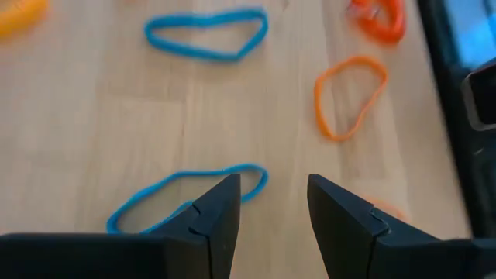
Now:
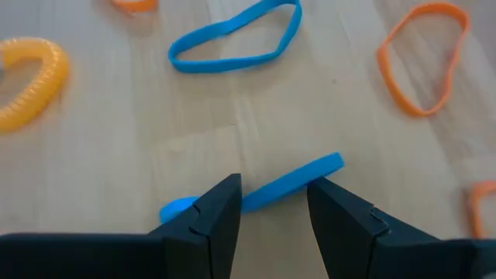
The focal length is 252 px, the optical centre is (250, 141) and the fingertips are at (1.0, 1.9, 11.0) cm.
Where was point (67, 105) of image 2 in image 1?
[34, 40]
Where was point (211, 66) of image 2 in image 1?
[179, 48]
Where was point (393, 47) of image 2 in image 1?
[329, 82]
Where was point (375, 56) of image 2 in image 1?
[313, 85]
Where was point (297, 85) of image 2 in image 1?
[245, 87]
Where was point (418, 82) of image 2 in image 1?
[339, 113]
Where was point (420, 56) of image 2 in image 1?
[346, 95]
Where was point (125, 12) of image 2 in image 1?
out of view
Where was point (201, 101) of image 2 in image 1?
[161, 75]
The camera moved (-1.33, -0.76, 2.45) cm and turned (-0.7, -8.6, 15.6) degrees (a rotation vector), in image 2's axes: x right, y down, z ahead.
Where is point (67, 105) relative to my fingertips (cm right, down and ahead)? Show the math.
Same point in image 1: (34, 40)
Lens distortion: small
With the camera's turn undone = (34, 40) rotated by (0.7, 8.6, -15.6) degrees = (75, 98)
Disparity in x = 75 - 67 = 8 px, too small to triangulate
Depth ≈ 12.4 cm
Right of the camera ≈ -9.2 cm
Down from the camera ≈ -1.8 cm
From the fingertips = (right, down, depth) - fingertips = (-9.2, -1.8, 12.4) - (1.0, 1.9, 11.0) = (-10.2, -3.7, 1.4) cm
Between the fingers? no
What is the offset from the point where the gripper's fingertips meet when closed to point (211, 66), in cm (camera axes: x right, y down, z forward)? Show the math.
Same point in image 1: (179, 48)
Lens distortion: small
With the camera's turn undone = (179, 48) rotated by (0.7, 8.6, -15.6) degrees = (196, 65)
Disparity in x = 196 - 211 = -15 px
Pixels from centre = 196 - 250 = -54 px
Depth = (focal length × move right - pixels from centre × move ahead) / disparity = (252 × (-1.33) - (-54) × 2.45) / (-15) = (-335.16 - (-132.3)) / (-15) = -202.86 / (-15) = 13.5 cm
Right of the camera = (x - centre x) × depth / focal length = (211 - 250) × 13.5 / 252 = -2.1 cm
Down from the camera = (y - centre y) × depth / focal length = (66 - 141) × 13.5 / 252 = -4.0 cm
From the fingertips = (right, down, depth) - fingertips = (-2.1, -4.0, 13.5) - (1.0, 1.9, 11.0) = (-3.1, -5.9, 2.5) cm
Between the fingers? no
